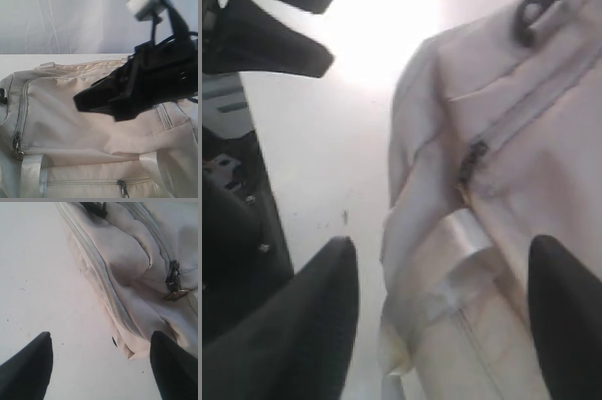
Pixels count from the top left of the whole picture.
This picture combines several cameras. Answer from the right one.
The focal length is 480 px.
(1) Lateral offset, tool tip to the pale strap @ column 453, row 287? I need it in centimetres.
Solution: 1.0 cm to the right
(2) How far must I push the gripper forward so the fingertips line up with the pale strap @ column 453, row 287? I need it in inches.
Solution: 6.0 in
